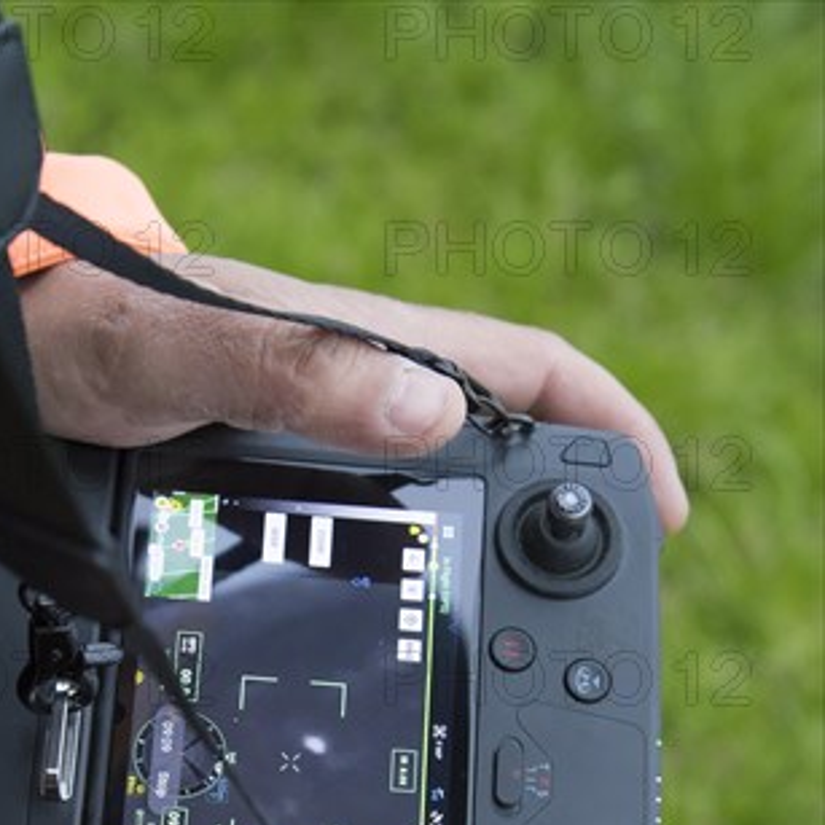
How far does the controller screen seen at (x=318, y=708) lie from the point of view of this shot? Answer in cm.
Somewhere near 63.6cm.
